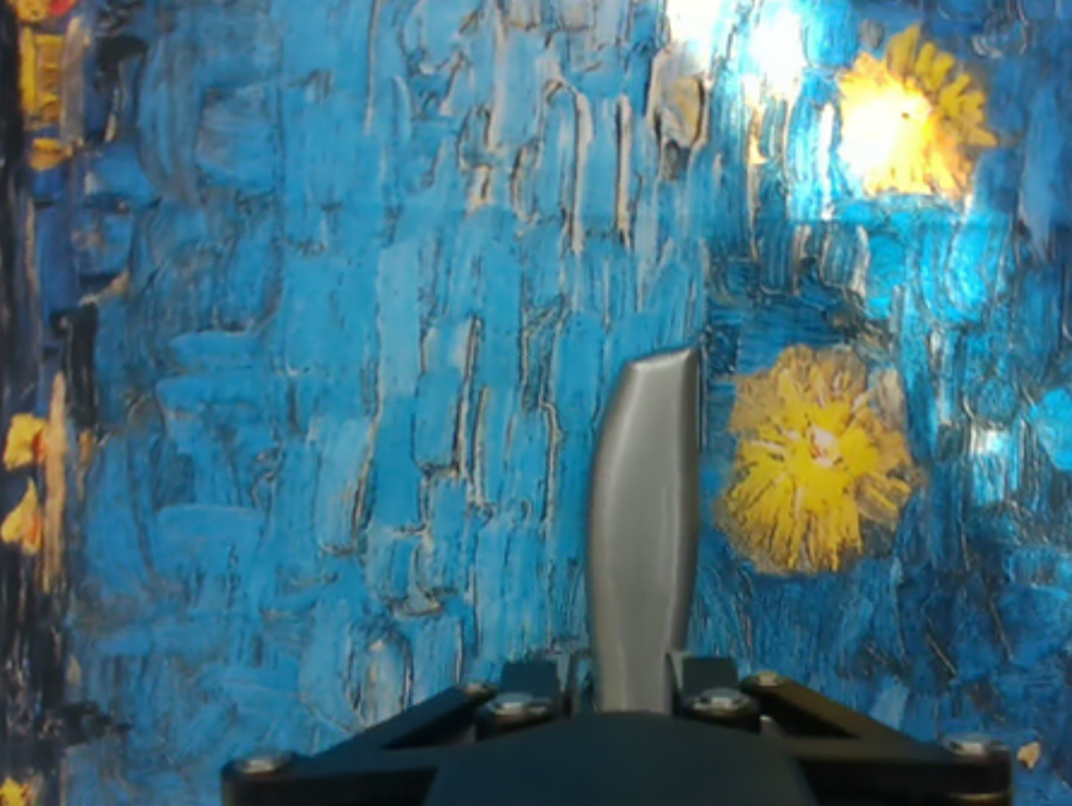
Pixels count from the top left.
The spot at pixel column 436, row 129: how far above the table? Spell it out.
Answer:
zero centimetres
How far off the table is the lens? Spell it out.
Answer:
thirty-two centimetres
